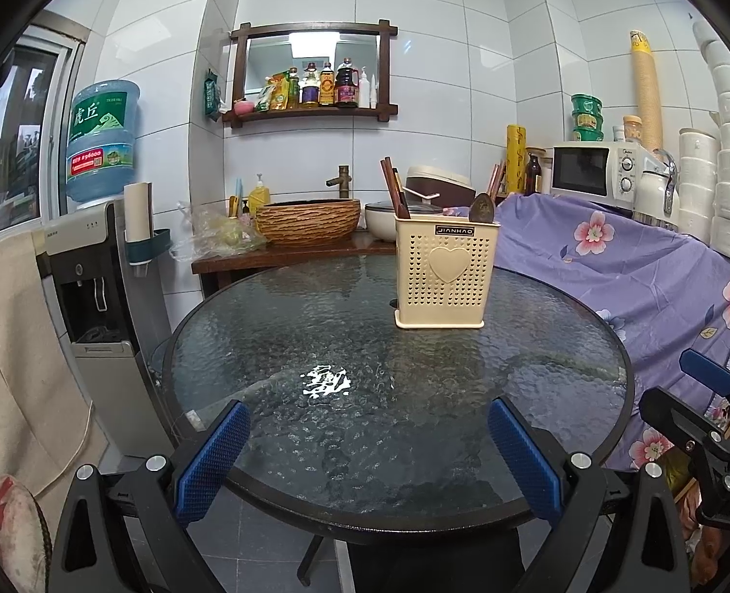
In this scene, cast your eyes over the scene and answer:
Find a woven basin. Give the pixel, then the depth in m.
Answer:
[309,220], 0.914 m

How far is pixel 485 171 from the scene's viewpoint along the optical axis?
1368mm

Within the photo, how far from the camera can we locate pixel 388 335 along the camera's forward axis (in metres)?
0.414

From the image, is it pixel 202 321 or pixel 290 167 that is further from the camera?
pixel 290 167

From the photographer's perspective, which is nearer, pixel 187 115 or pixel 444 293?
pixel 444 293

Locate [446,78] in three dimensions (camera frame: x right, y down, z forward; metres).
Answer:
(0.399, -1.103, 1.162)

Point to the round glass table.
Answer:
(274, 328)

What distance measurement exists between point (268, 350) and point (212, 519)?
78.7 centimetres

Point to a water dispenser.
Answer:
(97, 260)

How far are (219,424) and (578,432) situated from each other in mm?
302

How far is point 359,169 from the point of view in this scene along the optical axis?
128.4cm

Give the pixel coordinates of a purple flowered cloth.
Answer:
(638, 280)

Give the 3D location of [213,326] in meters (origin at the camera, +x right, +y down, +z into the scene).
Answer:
(-0.248, 0.045, 0.439)

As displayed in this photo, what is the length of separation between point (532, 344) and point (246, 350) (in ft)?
1.312

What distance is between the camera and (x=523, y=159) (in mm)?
1170

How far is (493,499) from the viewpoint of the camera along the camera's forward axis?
0.550 ft

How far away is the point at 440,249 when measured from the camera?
1.250 ft

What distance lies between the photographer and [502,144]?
1324 millimetres

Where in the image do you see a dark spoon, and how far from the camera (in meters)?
(482,208), 0.384 meters

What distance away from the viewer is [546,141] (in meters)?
1.099

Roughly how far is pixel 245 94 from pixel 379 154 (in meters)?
0.711

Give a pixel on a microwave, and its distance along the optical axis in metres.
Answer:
(596, 170), 0.771 metres

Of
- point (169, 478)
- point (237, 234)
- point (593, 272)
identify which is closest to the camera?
point (169, 478)
